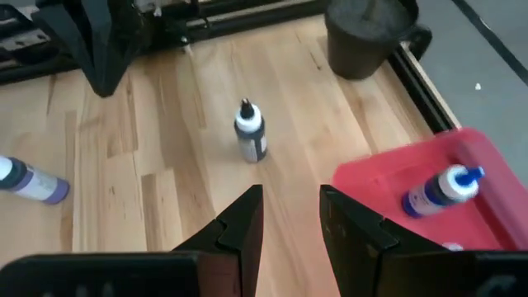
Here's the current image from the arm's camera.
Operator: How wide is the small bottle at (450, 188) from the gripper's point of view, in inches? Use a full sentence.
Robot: From the image, the width of the small bottle at (450, 188) is estimated at 1.2 inches.
